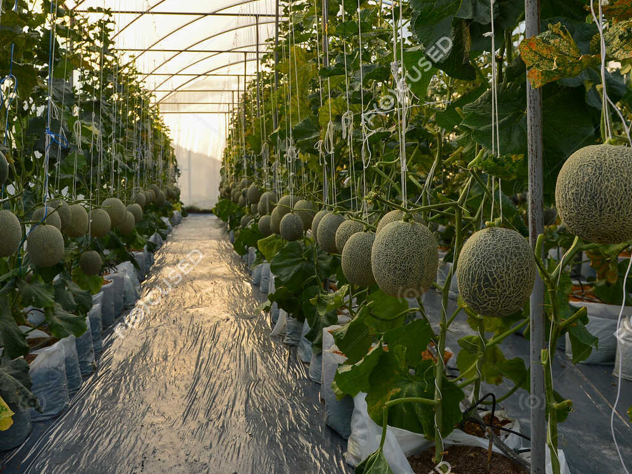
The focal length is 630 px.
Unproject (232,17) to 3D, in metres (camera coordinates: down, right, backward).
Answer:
(-5.15, -1.96, -14.30)

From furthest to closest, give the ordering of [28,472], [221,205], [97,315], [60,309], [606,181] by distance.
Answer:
[221,205] → [97,315] → [60,309] → [28,472] → [606,181]

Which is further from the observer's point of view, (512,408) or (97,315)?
(97,315)

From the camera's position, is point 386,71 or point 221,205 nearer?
point 386,71

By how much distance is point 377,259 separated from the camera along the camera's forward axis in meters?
2.01

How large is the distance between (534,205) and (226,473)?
2.24m

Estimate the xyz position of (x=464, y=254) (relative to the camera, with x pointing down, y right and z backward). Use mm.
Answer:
(36, 337, -1540)

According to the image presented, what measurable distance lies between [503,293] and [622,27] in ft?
2.29

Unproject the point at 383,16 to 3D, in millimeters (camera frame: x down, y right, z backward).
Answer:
(-1529, 453, -4377)

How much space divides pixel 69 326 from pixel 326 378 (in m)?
1.55

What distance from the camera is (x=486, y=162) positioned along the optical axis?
183 centimetres

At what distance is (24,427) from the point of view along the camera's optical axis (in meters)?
3.26

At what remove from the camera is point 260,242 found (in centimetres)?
600

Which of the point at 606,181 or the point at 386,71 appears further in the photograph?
the point at 386,71

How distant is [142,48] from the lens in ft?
47.2

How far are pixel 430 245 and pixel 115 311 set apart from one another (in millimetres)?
4567

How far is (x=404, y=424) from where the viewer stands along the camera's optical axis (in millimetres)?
2639

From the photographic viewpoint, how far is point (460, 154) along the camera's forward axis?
2.73m

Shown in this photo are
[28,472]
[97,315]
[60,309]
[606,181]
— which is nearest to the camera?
[606,181]

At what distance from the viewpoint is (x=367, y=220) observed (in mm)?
3181

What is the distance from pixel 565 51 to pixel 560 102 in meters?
0.27

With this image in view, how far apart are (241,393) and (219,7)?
34.2 feet

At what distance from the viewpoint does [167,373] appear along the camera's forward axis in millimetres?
4574
